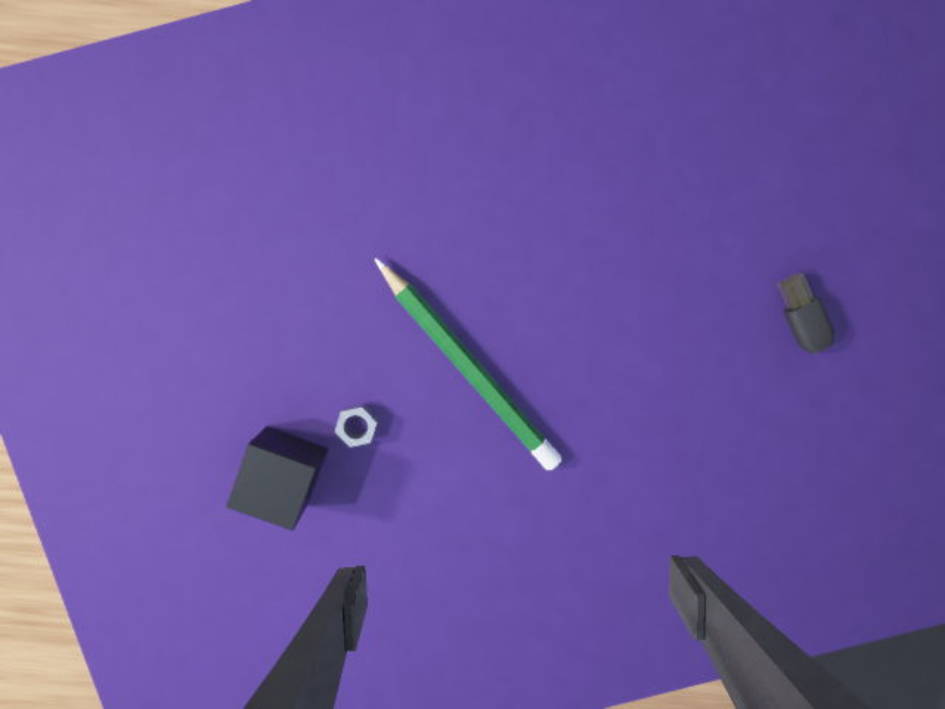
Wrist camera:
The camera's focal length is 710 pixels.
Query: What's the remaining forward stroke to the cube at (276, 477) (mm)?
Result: Roughly 181mm.
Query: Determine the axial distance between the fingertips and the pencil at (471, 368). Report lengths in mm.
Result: Approx. 207mm.
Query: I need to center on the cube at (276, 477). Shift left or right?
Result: Left, I think.
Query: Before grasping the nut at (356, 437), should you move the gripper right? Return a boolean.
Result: false
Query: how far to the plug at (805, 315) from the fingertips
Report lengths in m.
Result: About 0.265m.
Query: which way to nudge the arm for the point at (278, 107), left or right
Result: I'd say left.
